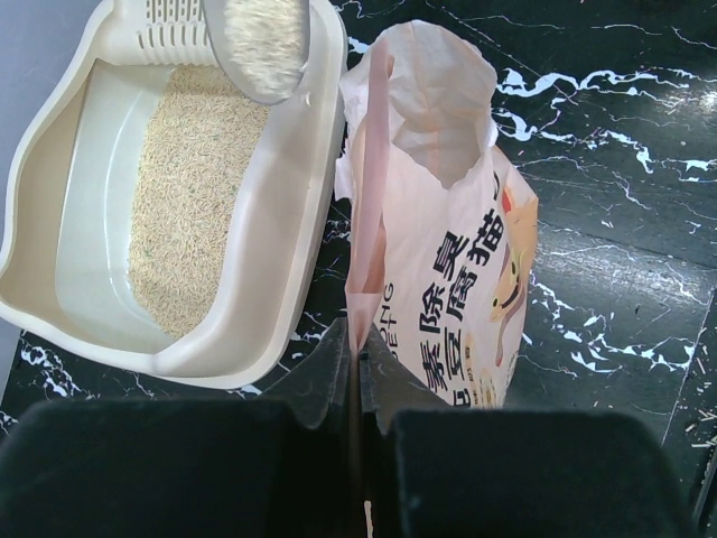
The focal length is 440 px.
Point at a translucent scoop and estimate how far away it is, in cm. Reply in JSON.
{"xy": [258, 36], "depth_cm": 22.4}
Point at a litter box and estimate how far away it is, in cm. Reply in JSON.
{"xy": [65, 290], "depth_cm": 44.4}
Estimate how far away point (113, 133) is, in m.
0.47
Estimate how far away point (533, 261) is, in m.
0.38
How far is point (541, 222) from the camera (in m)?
0.38
